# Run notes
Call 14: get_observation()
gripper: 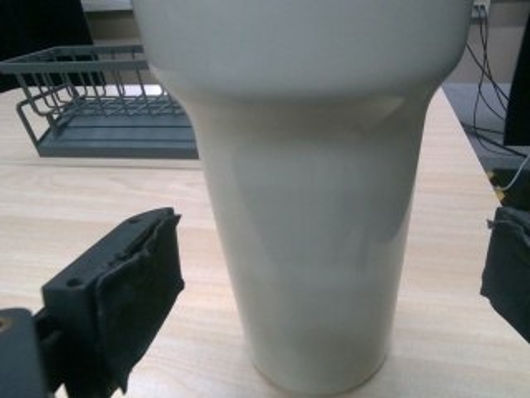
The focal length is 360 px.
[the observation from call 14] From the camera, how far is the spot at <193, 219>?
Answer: About 30.9 centimetres.
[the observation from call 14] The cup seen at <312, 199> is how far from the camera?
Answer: The depth is 10.2 centimetres.
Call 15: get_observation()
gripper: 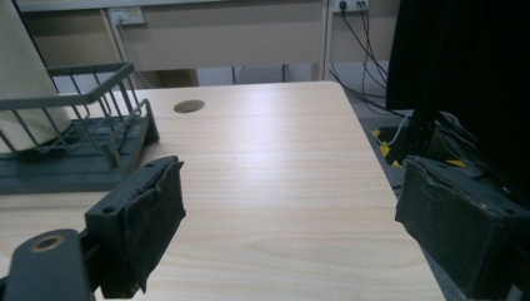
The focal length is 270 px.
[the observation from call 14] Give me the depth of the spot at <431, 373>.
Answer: I'd estimate 16.8 centimetres.
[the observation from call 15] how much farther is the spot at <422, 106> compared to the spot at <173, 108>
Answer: 84.2 centimetres farther.
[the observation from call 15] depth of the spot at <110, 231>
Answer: About 6.3 centimetres.
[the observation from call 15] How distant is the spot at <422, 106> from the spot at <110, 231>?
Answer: Close to 145.9 centimetres.
